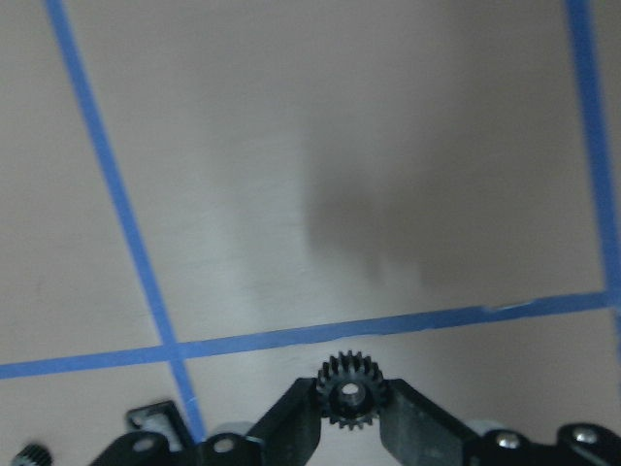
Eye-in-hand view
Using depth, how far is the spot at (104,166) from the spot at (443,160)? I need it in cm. About 15.2 centimeters, straight-line.
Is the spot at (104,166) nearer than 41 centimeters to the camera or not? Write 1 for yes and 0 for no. 1
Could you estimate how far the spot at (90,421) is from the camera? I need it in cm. The spot at (90,421) sits about 24.7 centimeters away.
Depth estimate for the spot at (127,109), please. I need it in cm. I'd say 19.7 centimeters.
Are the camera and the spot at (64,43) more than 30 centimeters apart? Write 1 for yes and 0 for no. 0
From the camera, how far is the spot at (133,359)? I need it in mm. Estimated at 234 millimeters.
